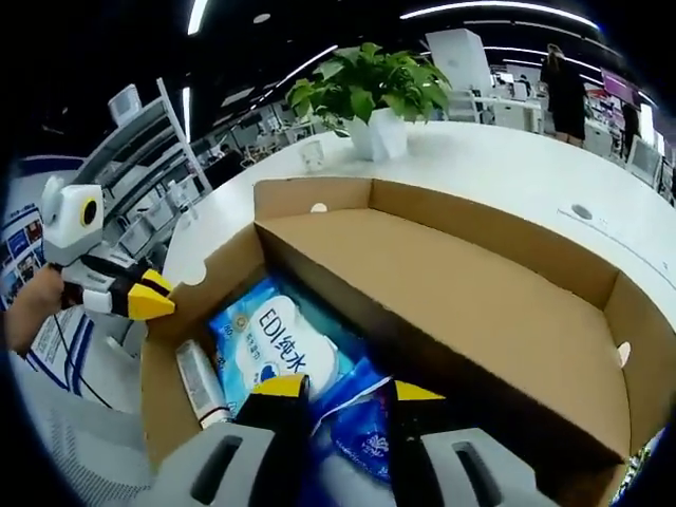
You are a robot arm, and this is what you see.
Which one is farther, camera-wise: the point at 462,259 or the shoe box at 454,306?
I'd go with the point at 462,259.
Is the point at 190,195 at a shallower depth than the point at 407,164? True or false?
False.
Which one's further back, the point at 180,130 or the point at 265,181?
It would be the point at 180,130.
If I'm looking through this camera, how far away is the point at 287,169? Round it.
The point at 287,169 sits about 74 cm away.
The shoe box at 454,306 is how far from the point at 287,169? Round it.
Roughly 81 cm.
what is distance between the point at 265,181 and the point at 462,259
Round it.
18 cm or so.
